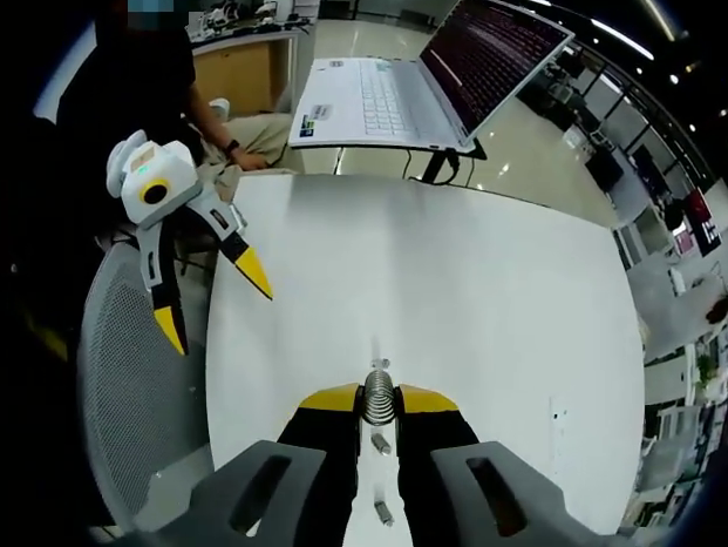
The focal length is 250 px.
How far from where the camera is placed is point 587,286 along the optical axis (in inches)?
17.60

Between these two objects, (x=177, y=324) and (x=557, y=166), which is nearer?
(x=177, y=324)

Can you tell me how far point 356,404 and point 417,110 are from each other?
40.7 cm

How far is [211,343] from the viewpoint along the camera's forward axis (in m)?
0.295

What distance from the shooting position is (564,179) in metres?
2.141

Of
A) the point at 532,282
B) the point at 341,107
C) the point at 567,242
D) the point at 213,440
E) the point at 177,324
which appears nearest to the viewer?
the point at 177,324

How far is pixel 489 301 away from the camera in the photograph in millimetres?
384

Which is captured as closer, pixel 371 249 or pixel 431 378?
pixel 431 378

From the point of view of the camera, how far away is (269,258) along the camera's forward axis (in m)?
0.359

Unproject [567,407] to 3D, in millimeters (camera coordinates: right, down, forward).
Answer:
(409, 271, 316)

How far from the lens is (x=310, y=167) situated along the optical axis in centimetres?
153.4

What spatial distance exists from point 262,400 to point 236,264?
193mm

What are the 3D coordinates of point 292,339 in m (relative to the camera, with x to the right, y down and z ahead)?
(-0.097, 0.089, 0.318)

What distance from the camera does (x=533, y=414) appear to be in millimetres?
309

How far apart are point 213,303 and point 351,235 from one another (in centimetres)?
24.0

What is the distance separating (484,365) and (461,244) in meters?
0.215

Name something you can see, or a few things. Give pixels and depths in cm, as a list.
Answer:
- spring (379, 387): 11.5 cm

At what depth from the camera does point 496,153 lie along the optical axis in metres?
1.972
